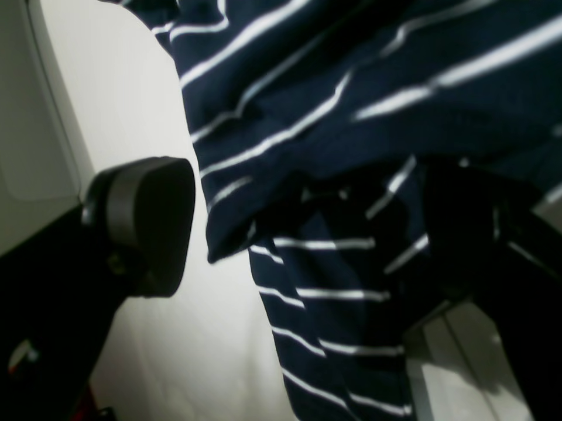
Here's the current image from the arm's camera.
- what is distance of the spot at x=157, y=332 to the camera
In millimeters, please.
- 486 mm
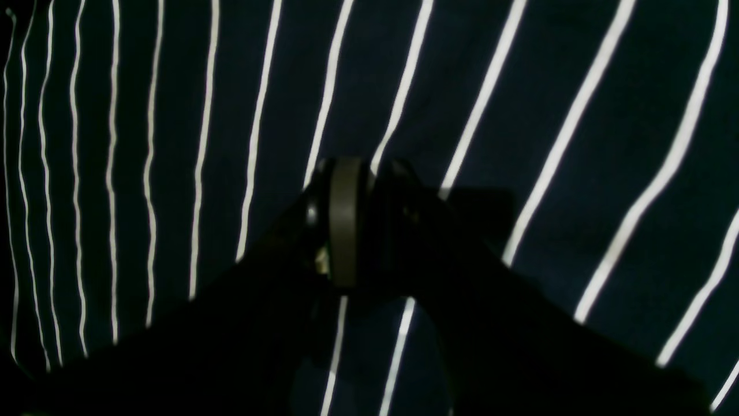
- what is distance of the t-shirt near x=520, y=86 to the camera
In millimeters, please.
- 93 mm
